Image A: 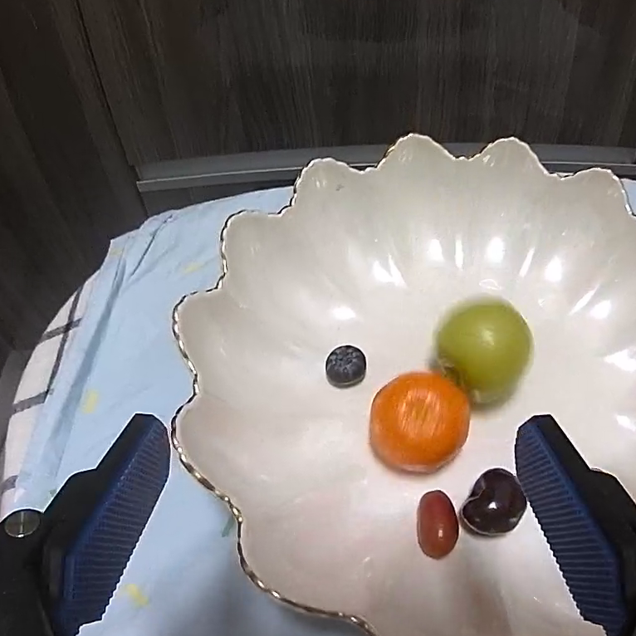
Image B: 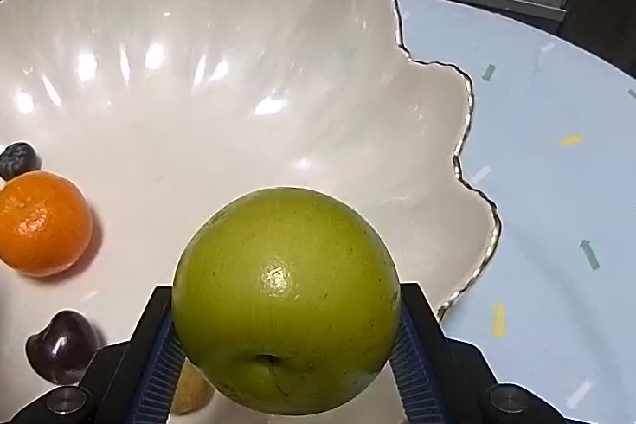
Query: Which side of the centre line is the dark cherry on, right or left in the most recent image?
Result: Left.
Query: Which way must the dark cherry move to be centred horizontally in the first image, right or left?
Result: Left.
